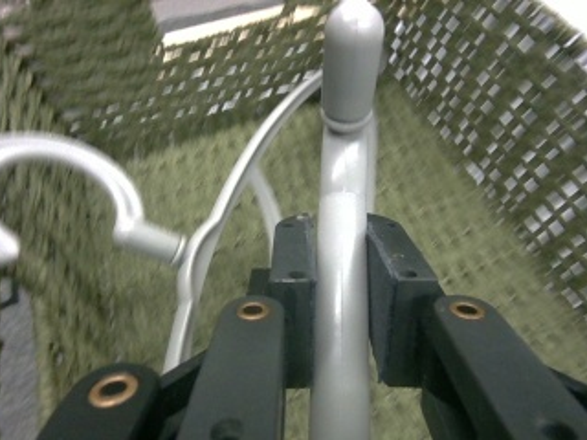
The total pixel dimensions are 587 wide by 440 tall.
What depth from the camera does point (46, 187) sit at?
193 mm

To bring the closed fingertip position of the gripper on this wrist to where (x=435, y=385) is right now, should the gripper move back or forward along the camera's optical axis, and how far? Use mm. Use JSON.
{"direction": "back", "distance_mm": 43}

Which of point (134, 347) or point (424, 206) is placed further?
point (424, 206)

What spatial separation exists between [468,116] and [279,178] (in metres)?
0.132

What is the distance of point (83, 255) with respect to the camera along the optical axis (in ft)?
0.694

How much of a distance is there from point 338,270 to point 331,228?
0.053 feet

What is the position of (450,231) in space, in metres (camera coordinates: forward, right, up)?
(0.238, 0.095, -0.007)

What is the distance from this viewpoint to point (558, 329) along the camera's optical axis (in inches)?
8.09

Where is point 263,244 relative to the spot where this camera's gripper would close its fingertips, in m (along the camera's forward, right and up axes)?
(0.133, -0.031, -0.008)

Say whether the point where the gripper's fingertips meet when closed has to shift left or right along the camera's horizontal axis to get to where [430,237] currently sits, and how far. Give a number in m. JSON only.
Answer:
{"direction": "right", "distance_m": 0.070}

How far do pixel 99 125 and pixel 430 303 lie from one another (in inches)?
10.12

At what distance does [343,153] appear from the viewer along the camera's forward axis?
0.429 feet

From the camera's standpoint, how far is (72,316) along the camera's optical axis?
0.573ft

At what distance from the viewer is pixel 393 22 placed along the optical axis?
0.291m

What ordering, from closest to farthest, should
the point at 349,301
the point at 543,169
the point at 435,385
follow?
the point at 435,385 < the point at 349,301 < the point at 543,169

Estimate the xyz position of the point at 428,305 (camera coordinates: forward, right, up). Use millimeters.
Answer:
(77, 26, -17)

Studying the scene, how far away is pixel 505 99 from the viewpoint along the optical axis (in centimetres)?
22.8

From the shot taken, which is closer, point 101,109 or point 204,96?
point 101,109

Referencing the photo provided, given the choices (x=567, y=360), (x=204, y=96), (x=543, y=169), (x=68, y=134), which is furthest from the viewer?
(x=204, y=96)

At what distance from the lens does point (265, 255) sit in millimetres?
242

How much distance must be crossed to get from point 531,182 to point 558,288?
6.3 centimetres

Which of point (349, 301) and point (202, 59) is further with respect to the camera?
point (202, 59)

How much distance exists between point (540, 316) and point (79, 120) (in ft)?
0.974

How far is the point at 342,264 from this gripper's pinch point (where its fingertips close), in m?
0.016

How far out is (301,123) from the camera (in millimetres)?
291

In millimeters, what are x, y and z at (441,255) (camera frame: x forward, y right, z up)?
(231, 87, -21)

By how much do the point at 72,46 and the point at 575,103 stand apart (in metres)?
0.265
